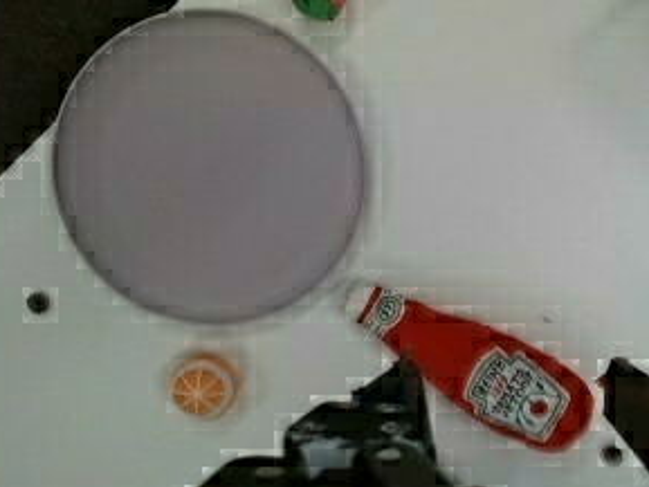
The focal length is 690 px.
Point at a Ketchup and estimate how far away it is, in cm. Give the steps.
Position in the image: (470, 364)
Endpoints: (364, 308), (586, 427)
Size in the image = √((586 - 364)² + (427 - 308)²) = 252 px
True size ≈ 18.7 cm
Depth = focal length × true size / size in the image = 690 × 18.7 / 252 = 51.2 cm
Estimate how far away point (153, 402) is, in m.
0.56
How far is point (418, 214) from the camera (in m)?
0.56
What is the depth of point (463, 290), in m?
0.56
